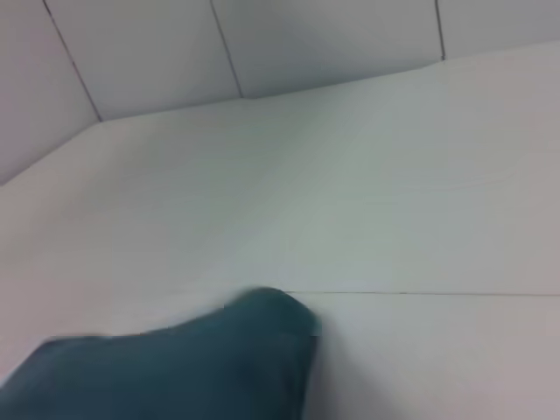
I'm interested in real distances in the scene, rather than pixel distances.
(1) Based on this photo, what's the distance between the point at 239,270 and the point at 196,244? Use a full sentence.
Solution: A string stretched from the point at 239,270 to the point at 196,244 would measure 92 mm.
(2) dist the point at 296,213 to the point at 530,335? Use a full sentence.
Solution: The straight-line distance between the point at 296,213 and the point at 530,335 is 284 mm.
(3) What distance separates the point at 239,270 from the camera? Use a full sentence.
Solution: In this image, the depth of the point at 239,270 is roughly 509 mm.
(4) how far between the point at 239,287 and the point at 391,136
Use a full sentence.
Solution: The distance of the point at 239,287 from the point at 391,136 is about 315 mm.
(5) Next: depth of the point at 391,136 minus depth of the point at 530,335. Use a full sentence.
Solution: The camera's distance to the point at 391,136 is greater than its distance to the point at 530,335 by 339 mm.
(6) Can you tell how far the point at 254,169 is from the camera? Use a full sentence.
Solution: The point at 254,169 lies at roughly 720 mm from the camera.
